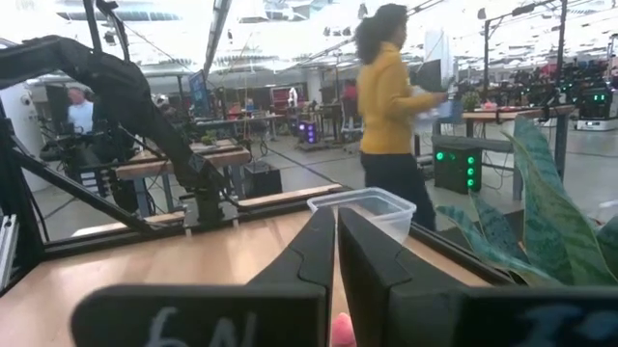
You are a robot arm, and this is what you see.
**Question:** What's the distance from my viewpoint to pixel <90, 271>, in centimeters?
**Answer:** 60.5 cm

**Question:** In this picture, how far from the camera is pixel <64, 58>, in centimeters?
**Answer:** 48.3 cm

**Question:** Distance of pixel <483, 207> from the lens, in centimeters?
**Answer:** 23.3 cm

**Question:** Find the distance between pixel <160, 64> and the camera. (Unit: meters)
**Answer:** 4.586 m

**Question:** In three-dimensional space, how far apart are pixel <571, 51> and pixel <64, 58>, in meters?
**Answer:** 5.146 m

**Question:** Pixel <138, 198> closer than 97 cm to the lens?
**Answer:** No

